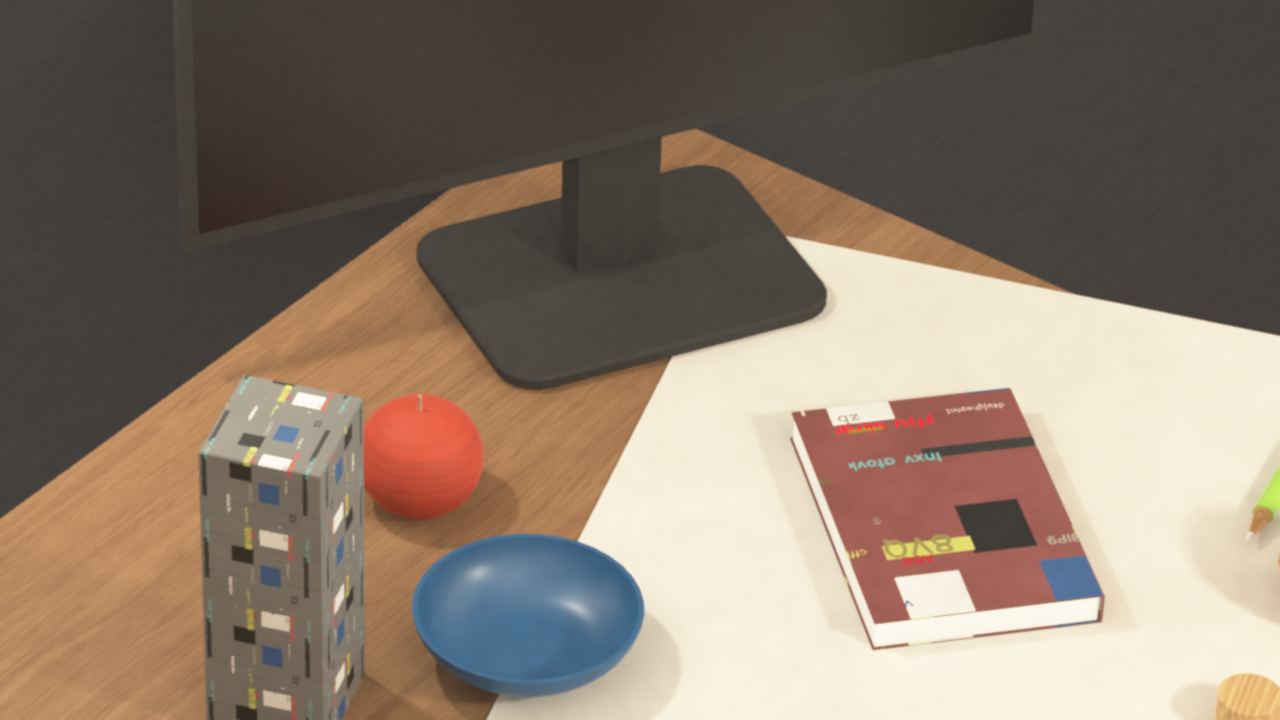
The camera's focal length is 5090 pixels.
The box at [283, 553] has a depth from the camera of 8.9 feet.
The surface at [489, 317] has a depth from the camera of 10.2 feet.
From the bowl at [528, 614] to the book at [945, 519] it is 0.8 feet.
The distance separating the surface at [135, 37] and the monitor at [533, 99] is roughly 5.7 feet.
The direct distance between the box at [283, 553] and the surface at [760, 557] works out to 1.1 feet.
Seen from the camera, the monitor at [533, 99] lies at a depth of 9.9 feet.
